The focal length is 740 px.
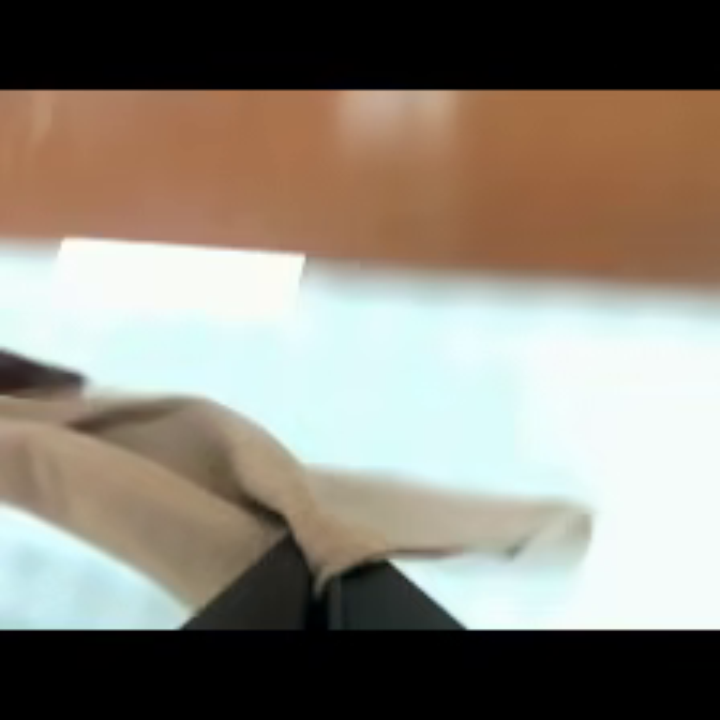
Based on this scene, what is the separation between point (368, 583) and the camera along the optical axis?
0.498ft

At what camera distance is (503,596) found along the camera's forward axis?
0.567m

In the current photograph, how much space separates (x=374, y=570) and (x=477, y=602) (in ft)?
1.453

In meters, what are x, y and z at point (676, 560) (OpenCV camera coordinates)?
(0.267, 0.118, 0.543)

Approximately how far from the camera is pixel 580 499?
57.8 cm

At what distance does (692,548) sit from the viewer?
0.544 meters

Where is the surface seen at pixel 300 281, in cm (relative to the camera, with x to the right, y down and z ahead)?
(-1.2, -11.8, 72.9)

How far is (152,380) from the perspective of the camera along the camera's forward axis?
28.52 inches

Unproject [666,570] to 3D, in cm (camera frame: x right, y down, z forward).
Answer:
(26.0, 12.5, 54.3)

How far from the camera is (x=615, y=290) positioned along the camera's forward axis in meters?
0.636

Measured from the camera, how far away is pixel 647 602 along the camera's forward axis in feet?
1.762

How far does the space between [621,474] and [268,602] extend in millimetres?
503

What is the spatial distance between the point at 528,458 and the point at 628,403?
0.091 m

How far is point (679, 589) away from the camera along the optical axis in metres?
0.535

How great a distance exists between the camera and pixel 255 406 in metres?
0.689

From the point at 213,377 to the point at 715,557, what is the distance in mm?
447
